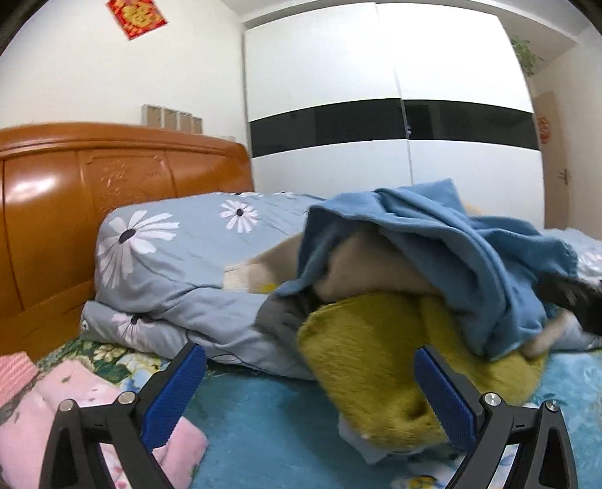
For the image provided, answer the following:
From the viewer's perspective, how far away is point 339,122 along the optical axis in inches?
58.90

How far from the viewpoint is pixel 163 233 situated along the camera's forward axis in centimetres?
48.7

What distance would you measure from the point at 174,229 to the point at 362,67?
1.626 meters

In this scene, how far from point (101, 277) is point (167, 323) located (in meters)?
0.231

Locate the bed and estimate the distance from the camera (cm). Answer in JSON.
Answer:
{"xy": [262, 412], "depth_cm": 24.2}

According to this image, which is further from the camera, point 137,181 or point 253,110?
point 253,110

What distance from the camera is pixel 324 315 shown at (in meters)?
0.217

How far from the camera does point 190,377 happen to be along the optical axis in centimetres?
8.6

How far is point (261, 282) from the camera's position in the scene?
1.399 ft

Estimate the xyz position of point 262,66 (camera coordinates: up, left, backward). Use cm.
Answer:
(140.1, 30.7, -158.5)

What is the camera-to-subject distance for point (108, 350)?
34.5 cm

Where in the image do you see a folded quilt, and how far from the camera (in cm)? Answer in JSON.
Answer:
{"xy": [173, 269], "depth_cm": 41.2}

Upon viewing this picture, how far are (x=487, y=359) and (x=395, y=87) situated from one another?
171.5 centimetres

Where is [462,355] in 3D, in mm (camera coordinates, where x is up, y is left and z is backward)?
(-80, -122, -146)

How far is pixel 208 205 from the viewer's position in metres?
0.667

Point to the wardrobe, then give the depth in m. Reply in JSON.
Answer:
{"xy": [385, 106], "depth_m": 1.388}

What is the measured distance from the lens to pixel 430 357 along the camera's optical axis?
0.086 metres

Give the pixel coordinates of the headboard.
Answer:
[58,212]

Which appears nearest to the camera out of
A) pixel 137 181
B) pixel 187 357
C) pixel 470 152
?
pixel 187 357

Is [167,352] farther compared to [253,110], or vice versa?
[253,110]

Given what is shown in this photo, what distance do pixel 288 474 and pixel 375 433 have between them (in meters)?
0.108
